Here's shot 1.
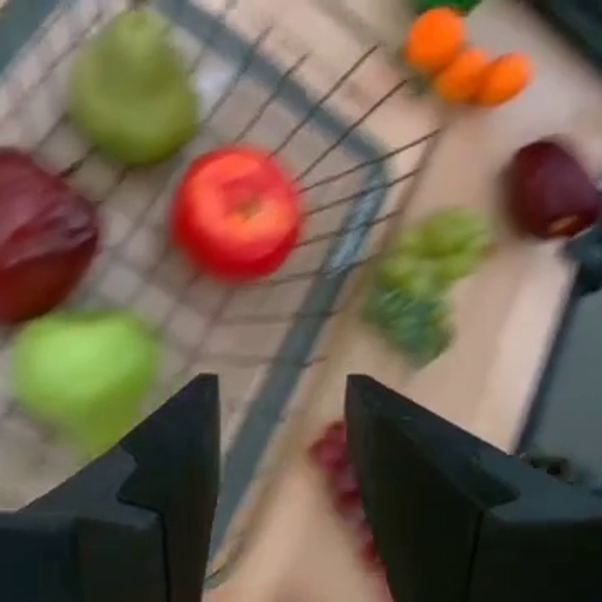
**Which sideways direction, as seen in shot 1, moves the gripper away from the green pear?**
right

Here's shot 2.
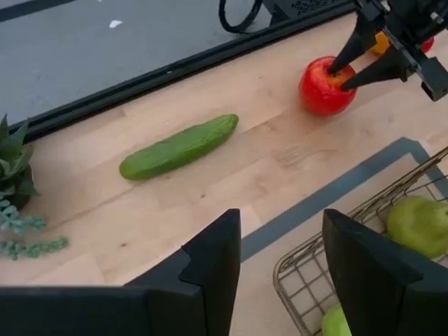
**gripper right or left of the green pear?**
left

